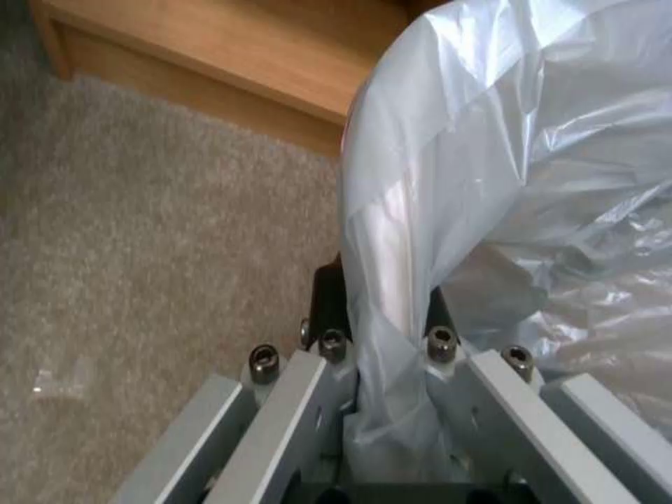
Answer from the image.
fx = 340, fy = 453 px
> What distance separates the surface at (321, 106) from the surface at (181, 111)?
15.8 cm
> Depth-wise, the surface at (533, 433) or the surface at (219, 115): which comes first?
the surface at (533, 433)
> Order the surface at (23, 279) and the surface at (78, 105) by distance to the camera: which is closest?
the surface at (23, 279)
